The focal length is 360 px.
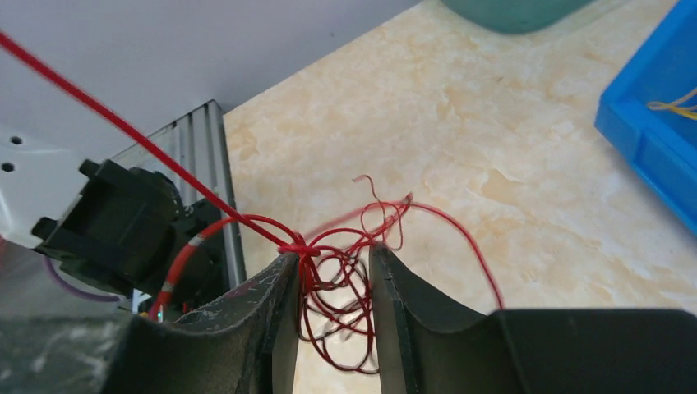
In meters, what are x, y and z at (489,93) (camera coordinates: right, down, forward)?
(0.143, -0.107, 0.359)

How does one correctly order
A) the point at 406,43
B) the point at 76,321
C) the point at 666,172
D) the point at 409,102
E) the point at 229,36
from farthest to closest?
1. the point at 229,36
2. the point at 406,43
3. the point at 409,102
4. the point at 666,172
5. the point at 76,321

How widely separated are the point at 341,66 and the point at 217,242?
28.3 centimetres

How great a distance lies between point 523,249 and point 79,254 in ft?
1.032

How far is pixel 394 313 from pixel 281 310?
2.8 centimetres

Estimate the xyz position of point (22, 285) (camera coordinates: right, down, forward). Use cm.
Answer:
(-42.9, 11.3, 46.2)

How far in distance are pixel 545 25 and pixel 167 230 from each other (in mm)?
426

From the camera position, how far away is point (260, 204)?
39.4 cm

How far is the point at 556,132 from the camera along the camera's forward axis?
30.7 centimetres

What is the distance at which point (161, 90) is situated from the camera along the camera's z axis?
1.726 feet

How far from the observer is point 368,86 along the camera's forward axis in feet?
1.436

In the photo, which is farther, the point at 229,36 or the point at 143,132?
the point at 143,132

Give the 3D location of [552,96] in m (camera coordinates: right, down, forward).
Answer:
(0.190, -0.096, 0.329)

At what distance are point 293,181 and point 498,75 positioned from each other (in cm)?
24.5

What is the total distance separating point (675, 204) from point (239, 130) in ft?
1.500

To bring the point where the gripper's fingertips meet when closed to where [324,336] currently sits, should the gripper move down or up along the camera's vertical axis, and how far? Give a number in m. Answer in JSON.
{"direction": "down", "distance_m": 0.089}

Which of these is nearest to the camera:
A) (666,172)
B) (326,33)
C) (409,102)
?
(666,172)

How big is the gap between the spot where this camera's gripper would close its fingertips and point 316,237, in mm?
193

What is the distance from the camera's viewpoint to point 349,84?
455 mm

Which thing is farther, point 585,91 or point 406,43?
point 406,43

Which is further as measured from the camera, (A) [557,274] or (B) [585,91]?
(B) [585,91]

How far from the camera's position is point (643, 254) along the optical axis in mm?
234

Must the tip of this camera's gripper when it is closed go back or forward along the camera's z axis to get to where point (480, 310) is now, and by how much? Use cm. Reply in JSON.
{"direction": "forward", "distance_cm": 10.4}

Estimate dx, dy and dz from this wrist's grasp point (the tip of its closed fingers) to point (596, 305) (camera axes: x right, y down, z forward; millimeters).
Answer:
(164, 49, 79)

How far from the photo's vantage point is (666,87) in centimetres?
23.1

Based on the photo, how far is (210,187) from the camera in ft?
1.440

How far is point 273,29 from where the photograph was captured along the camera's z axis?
0.512 m
